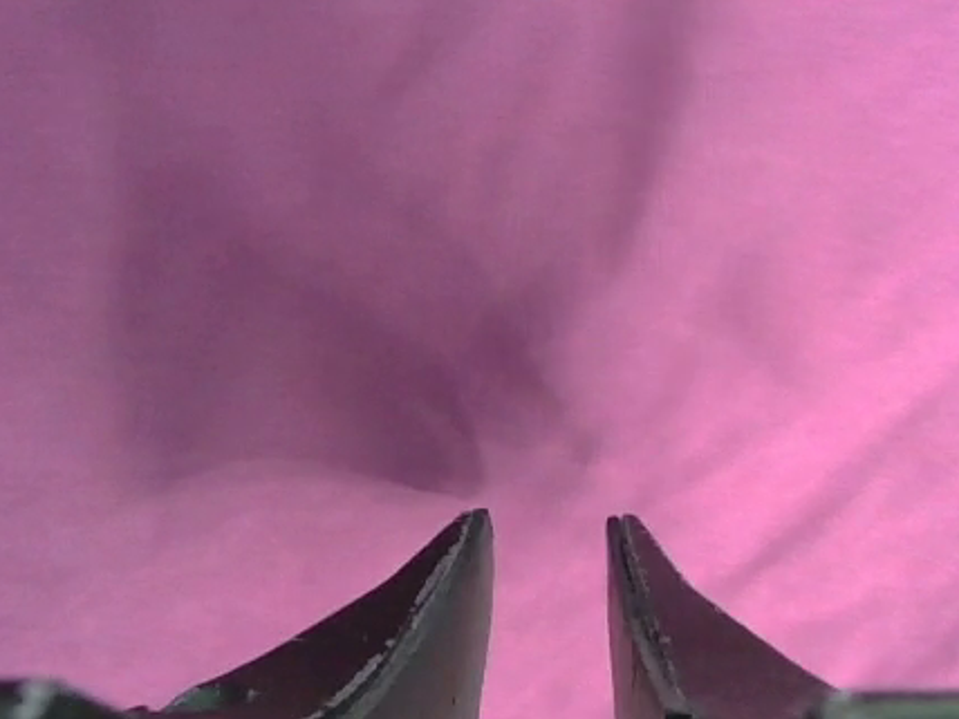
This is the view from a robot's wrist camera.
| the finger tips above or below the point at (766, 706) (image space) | above |
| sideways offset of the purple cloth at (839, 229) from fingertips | 5 cm right |
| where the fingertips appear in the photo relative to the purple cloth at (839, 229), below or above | below |
